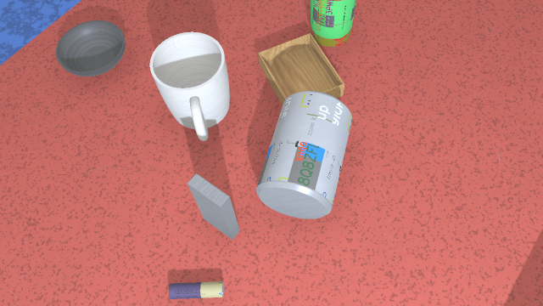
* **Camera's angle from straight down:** 29°
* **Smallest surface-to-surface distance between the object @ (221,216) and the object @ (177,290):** 4.3 centimeters
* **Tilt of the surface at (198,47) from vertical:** 1°
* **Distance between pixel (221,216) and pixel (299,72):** 22.6 centimeters
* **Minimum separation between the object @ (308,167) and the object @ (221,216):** 3.0 centimeters
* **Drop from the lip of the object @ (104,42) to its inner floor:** 2.3 centimeters
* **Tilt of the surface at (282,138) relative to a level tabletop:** 38°
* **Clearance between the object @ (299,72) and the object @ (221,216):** 13.9 centimeters
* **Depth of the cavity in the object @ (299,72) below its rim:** 2.0 centimeters
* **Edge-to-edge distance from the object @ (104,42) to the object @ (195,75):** 7.6 centimeters
